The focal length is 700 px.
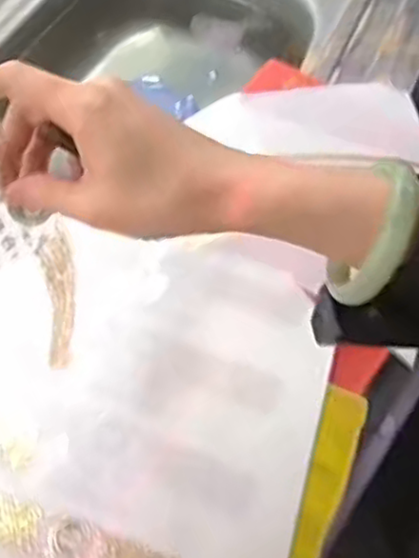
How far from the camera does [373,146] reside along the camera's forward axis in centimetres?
61.7

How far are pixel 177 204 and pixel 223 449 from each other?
0.662 feet

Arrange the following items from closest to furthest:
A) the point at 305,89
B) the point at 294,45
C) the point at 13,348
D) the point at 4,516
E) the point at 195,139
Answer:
the point at 195,139 → the point at 4,516 → the point at 13,348 → the point at 305,89 → the point at 294,45

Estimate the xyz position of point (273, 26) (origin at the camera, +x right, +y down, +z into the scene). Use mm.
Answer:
(73, -285, 779)

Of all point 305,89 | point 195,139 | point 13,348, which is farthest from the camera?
point 305,89

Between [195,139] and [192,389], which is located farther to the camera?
[192,389]

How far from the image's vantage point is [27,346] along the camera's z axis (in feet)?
1.648

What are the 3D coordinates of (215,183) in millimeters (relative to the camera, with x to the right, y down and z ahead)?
(3, -45, 332)

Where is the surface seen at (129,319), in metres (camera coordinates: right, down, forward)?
(-0.059, 0.028, 0.511)

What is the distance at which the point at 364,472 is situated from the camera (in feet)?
3.088

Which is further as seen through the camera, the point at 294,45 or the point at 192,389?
the point at 294,45

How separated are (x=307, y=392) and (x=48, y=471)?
17.6 cm

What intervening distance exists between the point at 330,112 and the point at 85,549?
0.404m

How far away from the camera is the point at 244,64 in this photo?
807mm

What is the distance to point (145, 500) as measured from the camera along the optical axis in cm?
45.9

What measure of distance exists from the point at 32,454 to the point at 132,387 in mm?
79

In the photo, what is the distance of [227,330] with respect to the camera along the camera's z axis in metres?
0.512

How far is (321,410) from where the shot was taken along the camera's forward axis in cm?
48.8

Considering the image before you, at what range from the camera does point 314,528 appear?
0.463m

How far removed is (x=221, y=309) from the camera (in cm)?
52.2

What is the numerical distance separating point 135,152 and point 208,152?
3.6 cm

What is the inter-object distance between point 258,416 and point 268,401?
0.012 m
